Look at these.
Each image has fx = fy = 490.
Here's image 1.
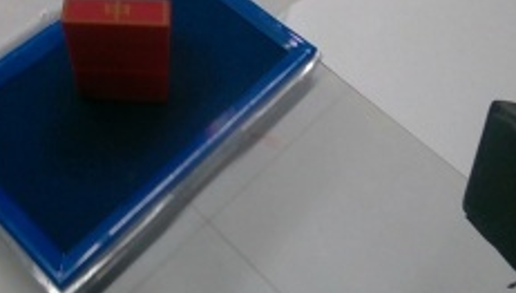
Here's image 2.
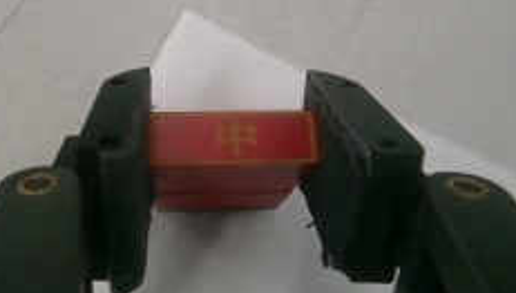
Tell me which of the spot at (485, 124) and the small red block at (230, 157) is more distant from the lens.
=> The spot at (485, 124)
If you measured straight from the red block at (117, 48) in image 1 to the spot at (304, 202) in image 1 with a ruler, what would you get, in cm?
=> About 8.8 centimetres
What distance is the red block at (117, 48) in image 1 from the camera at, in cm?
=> About 15.0 centimetres
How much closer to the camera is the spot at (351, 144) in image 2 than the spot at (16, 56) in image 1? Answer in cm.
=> 8.5 centimetres
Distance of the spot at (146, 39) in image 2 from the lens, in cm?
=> About 14.1 centimetres
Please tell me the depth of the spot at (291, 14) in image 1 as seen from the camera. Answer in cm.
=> About 22.8 centimetres
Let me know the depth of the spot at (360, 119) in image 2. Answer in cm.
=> About 9.3 centimetres
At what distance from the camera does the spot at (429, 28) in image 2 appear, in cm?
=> About 15.7 centimetres
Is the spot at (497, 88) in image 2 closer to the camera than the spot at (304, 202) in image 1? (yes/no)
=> Yes
